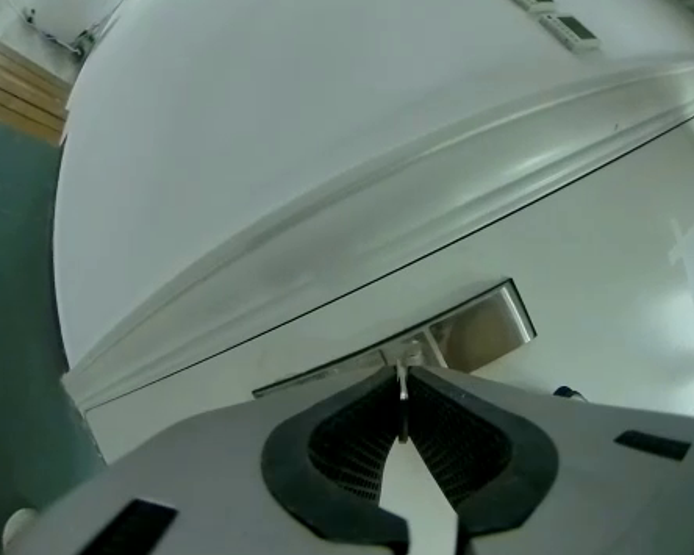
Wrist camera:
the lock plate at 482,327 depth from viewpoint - 20.8 cm.
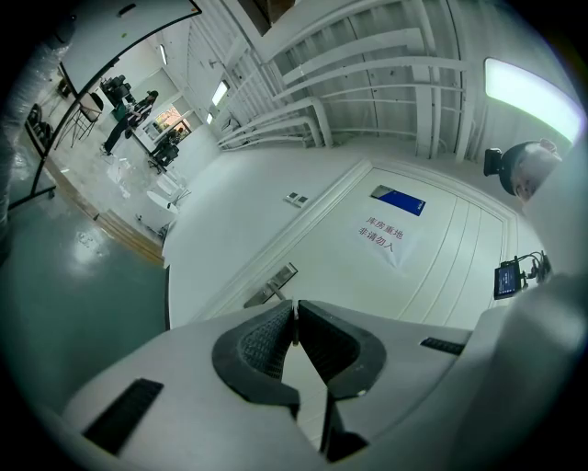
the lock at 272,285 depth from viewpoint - 65.8 cm.
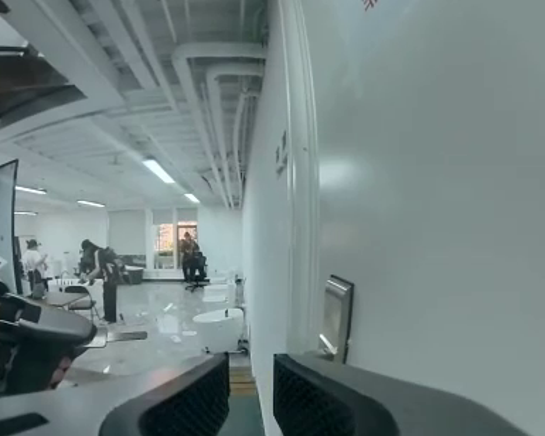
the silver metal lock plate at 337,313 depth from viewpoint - 28.5 cm.
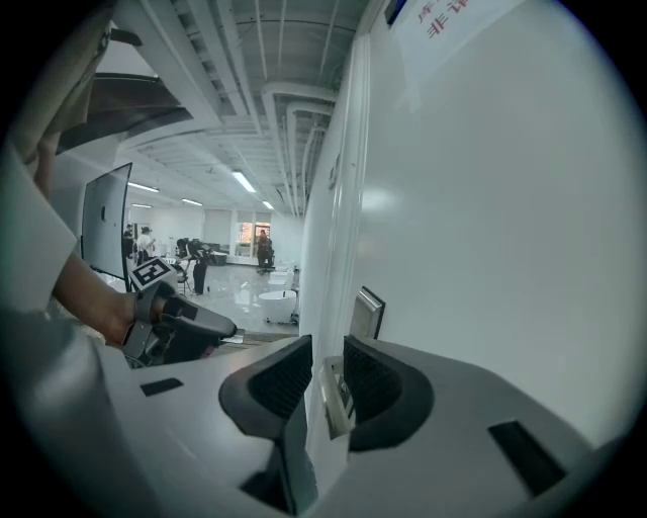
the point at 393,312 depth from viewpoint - 16.4 cm.
